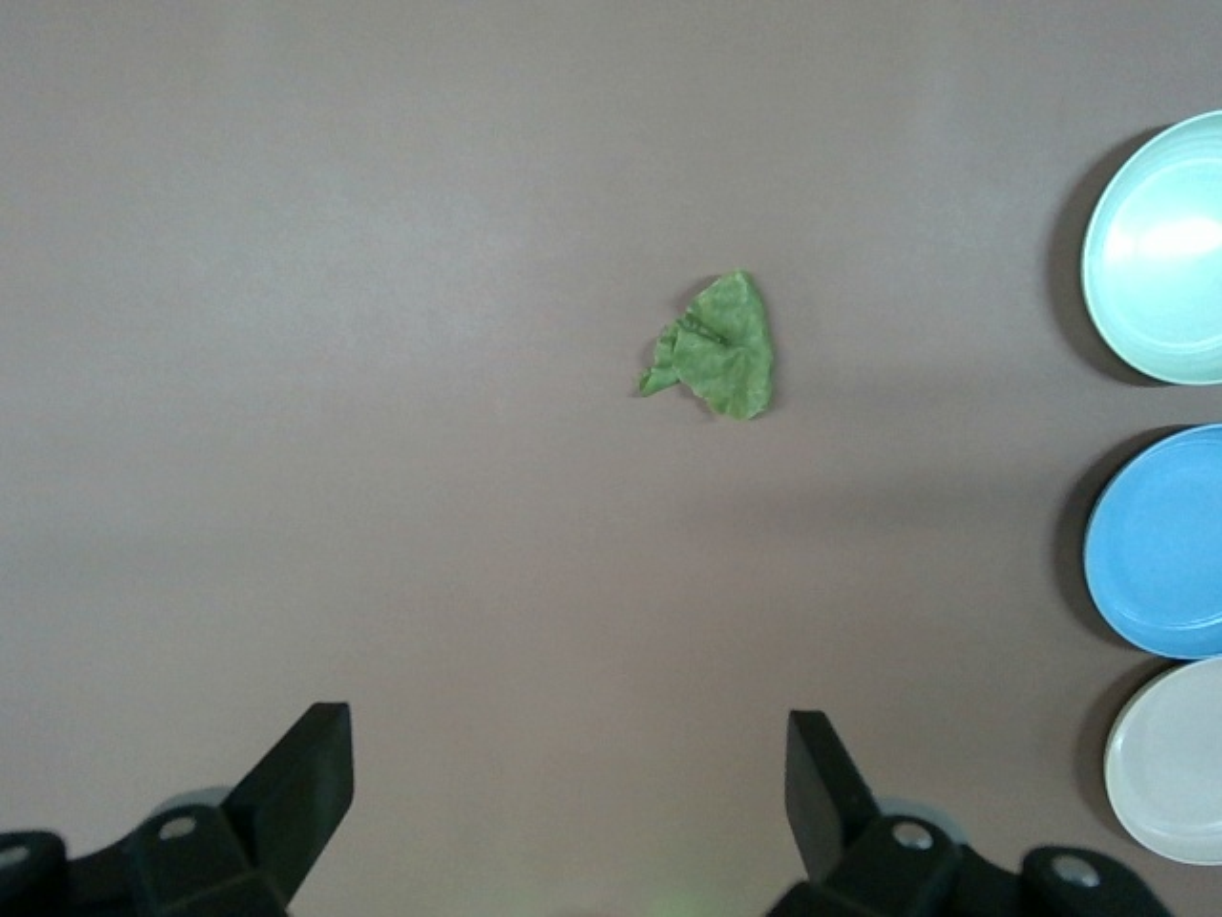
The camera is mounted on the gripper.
Starting from the middle of the photo, should the arm slide left or right to touch the round blue plate near (1156,520)?
Answer:
Right.
From which side should air be blown at the round blue plate near (1156,520) to move it toward the photo's middle, left or right?
Answer:
Right.
